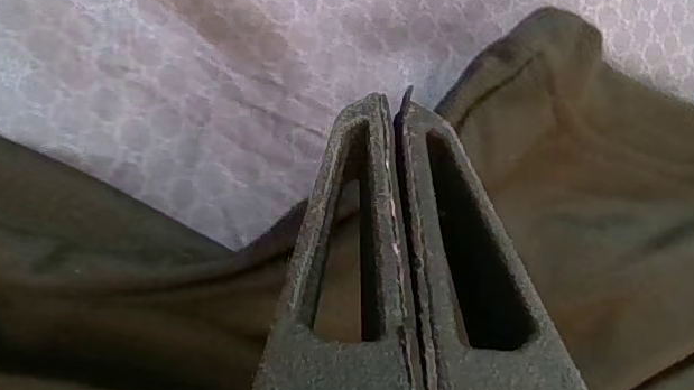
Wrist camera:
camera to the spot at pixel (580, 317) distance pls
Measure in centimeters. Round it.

17 centimeters, roughly.

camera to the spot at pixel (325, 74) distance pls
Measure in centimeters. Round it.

16 centimeters, roughly.

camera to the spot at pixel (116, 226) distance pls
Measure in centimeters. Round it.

13 centimeters, roughly.

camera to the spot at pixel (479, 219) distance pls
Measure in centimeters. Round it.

10 centimeters, roughly.

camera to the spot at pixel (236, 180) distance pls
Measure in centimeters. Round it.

15 centimeters, roughly.

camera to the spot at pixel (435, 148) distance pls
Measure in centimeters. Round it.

11 centimeters, roughly.

